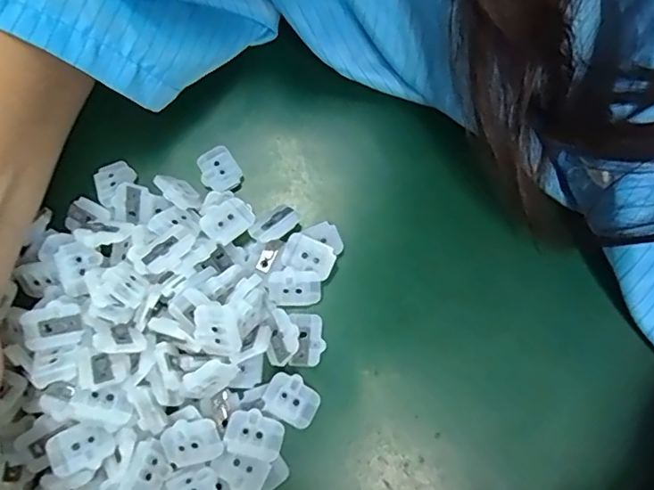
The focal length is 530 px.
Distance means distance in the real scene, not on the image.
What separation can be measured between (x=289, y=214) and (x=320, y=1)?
0.281 feet

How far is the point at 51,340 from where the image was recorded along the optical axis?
0.205m

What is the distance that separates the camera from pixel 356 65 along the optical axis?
0.774 feet

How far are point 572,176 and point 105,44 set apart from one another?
0.192 meters

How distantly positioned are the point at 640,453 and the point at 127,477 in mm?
196

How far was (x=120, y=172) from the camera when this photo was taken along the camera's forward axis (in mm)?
242

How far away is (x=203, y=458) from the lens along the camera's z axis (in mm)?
199

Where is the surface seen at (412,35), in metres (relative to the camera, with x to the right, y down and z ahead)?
(0.035, -0.086, 0.219)

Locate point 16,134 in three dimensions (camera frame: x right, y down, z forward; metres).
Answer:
(-0.108, -0.038, 0.186)

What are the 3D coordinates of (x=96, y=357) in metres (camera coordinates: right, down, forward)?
(-0.085, 0.042, 0.197)

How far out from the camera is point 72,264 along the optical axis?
215 mm

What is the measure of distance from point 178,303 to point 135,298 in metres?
0.017

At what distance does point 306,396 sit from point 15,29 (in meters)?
0.171

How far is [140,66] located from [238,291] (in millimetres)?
100

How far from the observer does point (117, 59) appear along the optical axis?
20.8 centimetres

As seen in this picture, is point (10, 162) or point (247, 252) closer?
point (10, 162)

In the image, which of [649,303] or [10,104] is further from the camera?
[649,303]

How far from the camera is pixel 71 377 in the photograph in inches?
7.83

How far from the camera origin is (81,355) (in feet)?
0.665

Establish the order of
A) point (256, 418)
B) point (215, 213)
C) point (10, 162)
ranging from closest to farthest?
1. point (10, 162)
2. point (256, 418)
3. point (215, 213)

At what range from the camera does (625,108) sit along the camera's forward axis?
17.4cm

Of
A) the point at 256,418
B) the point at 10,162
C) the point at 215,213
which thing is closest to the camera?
the point at 10,162

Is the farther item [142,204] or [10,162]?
[142,204]
